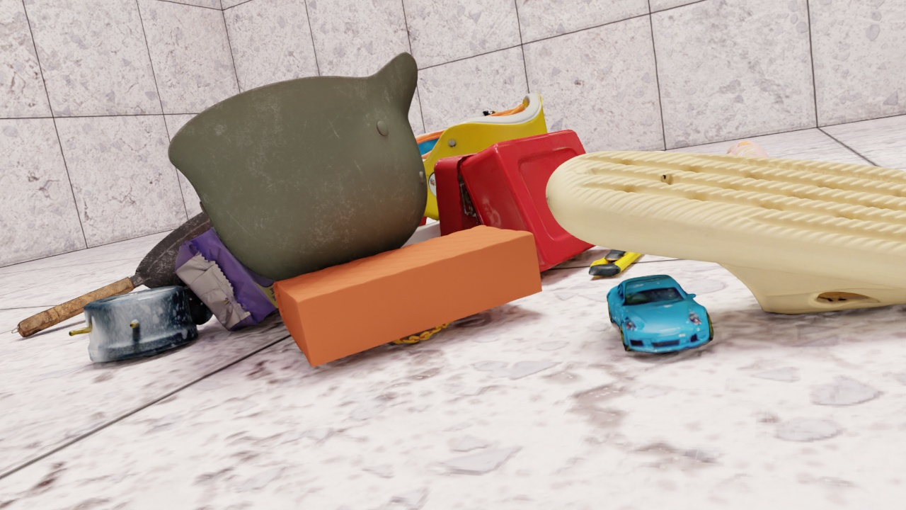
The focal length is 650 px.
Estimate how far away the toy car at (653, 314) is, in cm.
38.5
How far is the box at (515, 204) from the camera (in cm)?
63.6
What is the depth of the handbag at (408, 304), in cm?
48.3
